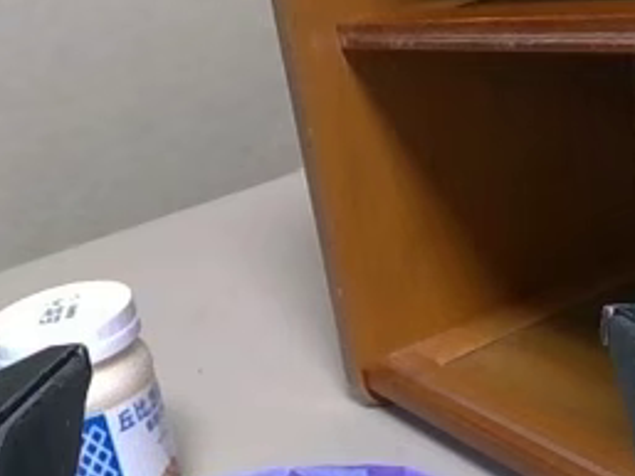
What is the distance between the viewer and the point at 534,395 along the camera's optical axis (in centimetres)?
37.3

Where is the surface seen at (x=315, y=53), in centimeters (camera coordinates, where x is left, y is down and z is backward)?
(0.2, -7.1, -37.7)

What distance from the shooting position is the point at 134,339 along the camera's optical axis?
13.17 inches

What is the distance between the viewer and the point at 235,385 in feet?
1.502

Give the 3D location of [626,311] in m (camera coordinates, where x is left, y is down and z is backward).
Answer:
(-0.034, 0.008, -0.111)

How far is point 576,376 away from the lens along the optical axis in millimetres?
386

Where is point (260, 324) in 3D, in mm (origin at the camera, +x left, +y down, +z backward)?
(32, 48, -539)

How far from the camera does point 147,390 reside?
343 mm

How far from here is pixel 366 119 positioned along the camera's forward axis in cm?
39.3

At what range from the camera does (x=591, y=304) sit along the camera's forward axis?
0.450 metres

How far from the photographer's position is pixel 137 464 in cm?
34.0

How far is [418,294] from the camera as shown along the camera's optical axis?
1.389 feet
